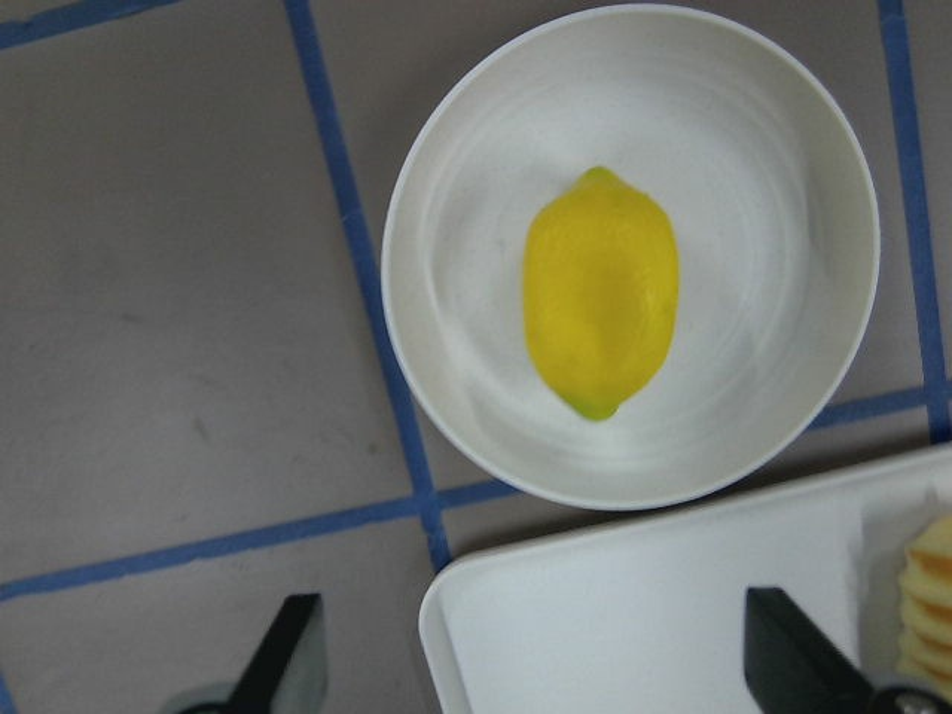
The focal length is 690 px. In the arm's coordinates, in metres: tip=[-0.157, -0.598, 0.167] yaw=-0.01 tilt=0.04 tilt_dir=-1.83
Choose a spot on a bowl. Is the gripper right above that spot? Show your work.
Bowl: at (676, 97)
Spot straight below the gripper: (510, 439)
Error right in the picture ≈ 0.069 m
Error up in the picture ≈ 0.141 m
Picture right, in the arm's axes = (cos(yaw), sin(yaw)) = (cos(-0.01), sin(-0.01)) = (1.000, -0.010)
Picture up, in the arm's axes = (-sin(yaw), cos(yaw)) = (0.010, 1.000)
Move = error right × picture right + error up × picture up = 0.069 × (1.000, -0.010) + 0.141 × (0.010, 1.000) = (0.070, 0.140) m
Goal = tip + move = (-0.157, -0.598) + (0.070, 0.140) = (-0.087, -0.458) m
Distance to move = √(0.070² + 0.140²) = 0.157 m
Lined up (within 0.02 m)? 0.157 ≥ 0.02, so no
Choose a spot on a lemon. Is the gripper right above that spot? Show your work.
Lemon: at (600, 261)
Spot straight below the gripper: (510, 439)
Error right in the picture ≈ 0.030 m
Error up in the picture ≈ 0.077 m
Picture right, in the arm's axes = (cos(yaw), sin(yaw)) = (cos(-0.01), sin(-0.01)) = (1.000, -0.010)
Picture up, in the arm's axes = (-sin(yaw), cos(yaw)) = (0.010, 1.000)
Move = error right × picture right + error up × picture up = 0.030 × (1.000, -0.010) + 0.077 × (0.010, 1.000) = (0.031, 0.077) m
Goal = tip + move = (-0.157, -0.598) + (0.031, 0.077) = (-0.126, -0.521) m
Distance to move = √(0.031² + 0.077²) = 0.083 m
Lined up (within 0.02 m)? 0.083 ≥ 0.02, so no
